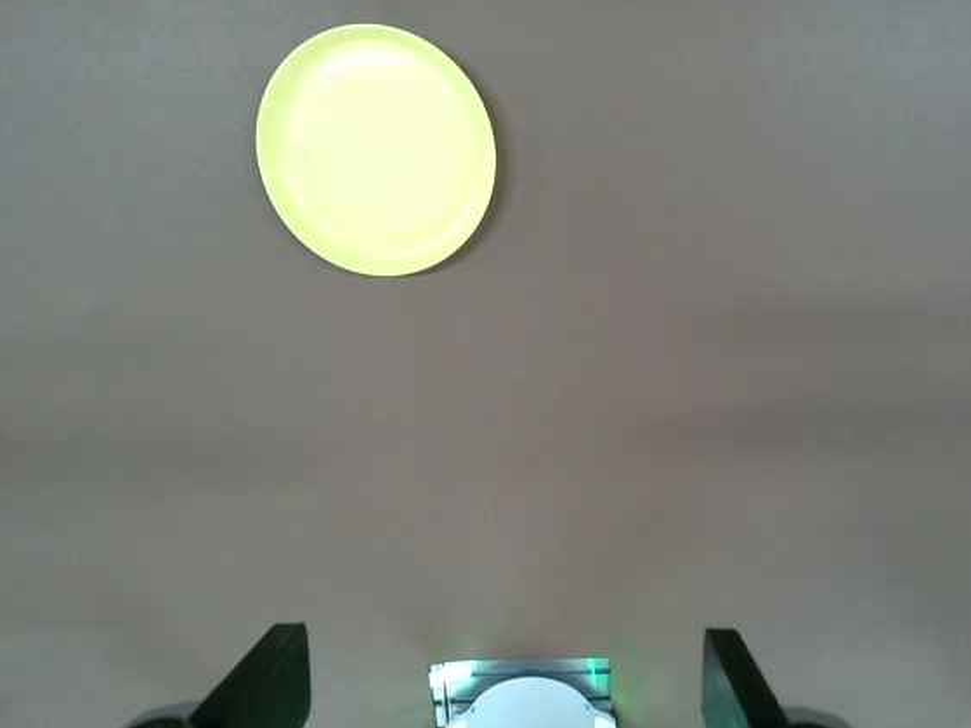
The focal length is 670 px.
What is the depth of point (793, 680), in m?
0.74
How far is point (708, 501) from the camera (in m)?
0.65
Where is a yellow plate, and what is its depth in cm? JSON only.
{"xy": [373, 125], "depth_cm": 52.5}
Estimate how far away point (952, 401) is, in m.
0.62
